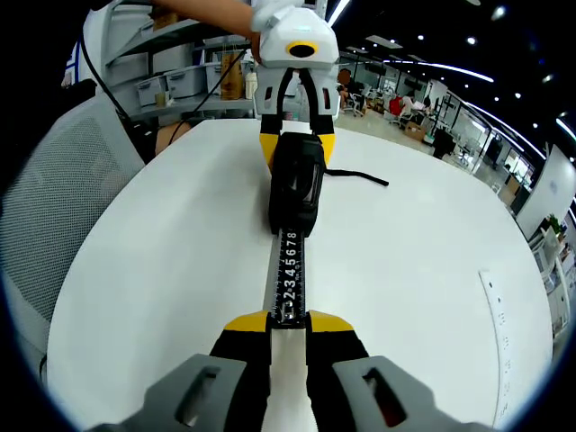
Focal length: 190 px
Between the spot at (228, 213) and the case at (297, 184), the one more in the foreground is the case at (297, 184).
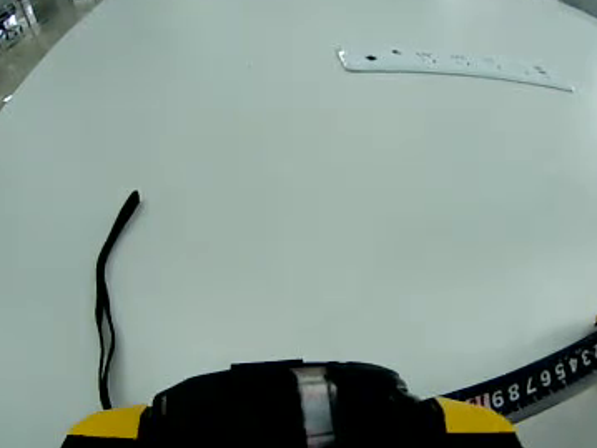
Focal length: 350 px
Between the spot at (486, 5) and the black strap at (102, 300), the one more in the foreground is the black strap at (102, 300).
